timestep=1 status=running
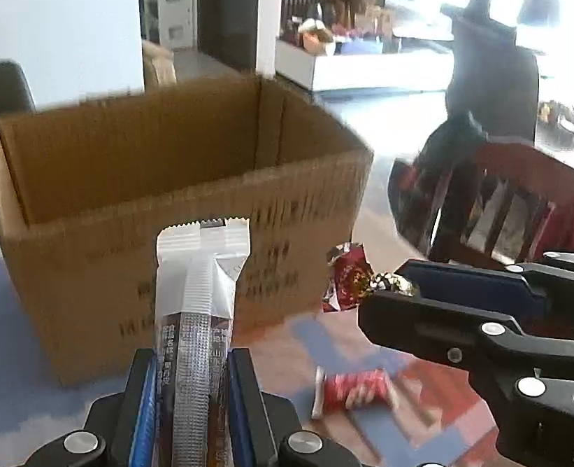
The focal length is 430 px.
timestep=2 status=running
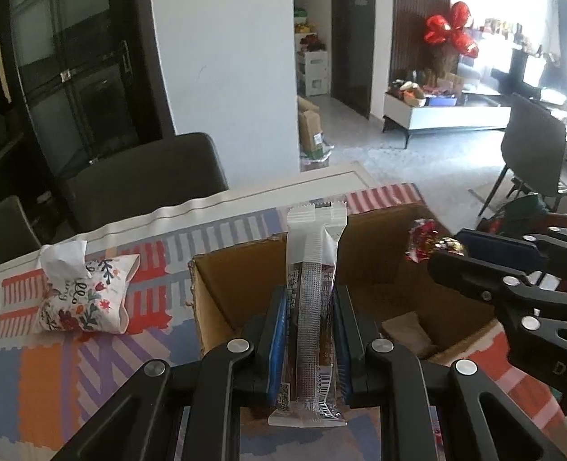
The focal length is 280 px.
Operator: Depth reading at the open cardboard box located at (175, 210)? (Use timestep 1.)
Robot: 214 mm
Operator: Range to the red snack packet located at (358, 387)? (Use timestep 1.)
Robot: 288 mm
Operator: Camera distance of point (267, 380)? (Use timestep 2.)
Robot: 70 mm
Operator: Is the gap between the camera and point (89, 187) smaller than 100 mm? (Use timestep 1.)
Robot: no
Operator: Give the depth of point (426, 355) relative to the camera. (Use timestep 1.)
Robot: 124 mm
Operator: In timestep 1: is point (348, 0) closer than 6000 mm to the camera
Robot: yes
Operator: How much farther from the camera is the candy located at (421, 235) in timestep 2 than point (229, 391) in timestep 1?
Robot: 27 mm
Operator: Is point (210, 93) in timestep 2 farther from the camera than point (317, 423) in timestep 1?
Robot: yes
